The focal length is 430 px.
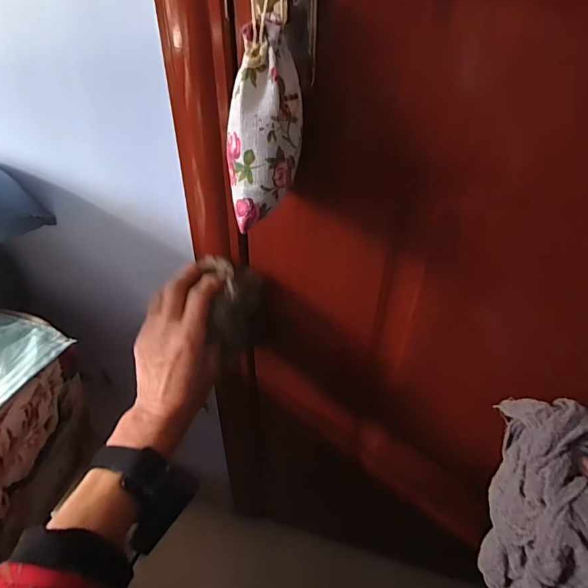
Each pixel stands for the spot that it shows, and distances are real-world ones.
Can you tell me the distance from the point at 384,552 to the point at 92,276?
0.777 m

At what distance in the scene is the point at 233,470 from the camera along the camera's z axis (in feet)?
2.427

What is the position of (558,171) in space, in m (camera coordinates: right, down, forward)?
(0.209, -0.097, 0.338)

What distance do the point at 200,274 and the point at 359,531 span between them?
747mm

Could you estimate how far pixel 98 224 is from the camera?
2.033 ft

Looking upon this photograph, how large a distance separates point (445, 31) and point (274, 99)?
0.121 m

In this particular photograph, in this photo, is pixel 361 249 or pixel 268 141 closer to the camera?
pixel 268 141

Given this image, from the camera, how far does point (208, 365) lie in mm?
408

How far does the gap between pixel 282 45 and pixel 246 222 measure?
0.118 meters

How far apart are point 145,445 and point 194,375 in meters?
0.070

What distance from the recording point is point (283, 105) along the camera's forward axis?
0.290 meters

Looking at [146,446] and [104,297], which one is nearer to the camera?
[146,446]

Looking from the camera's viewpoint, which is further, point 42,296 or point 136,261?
point 136,261

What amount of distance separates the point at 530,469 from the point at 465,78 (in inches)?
12.01

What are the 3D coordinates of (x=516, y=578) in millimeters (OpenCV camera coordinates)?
(184, 234, 365)

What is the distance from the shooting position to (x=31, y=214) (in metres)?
0.463

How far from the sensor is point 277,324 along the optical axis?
0.491 meters

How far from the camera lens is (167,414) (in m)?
0.383

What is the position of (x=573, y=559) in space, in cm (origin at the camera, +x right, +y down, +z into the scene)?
(21.1, 20.0, 33.4)

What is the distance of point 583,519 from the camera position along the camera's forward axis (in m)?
0.328

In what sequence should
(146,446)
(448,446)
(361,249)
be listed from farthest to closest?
(448,446) → (361,249) → (146,446)

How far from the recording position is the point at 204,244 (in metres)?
0.448

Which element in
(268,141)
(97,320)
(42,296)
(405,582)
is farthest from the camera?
(405,582)
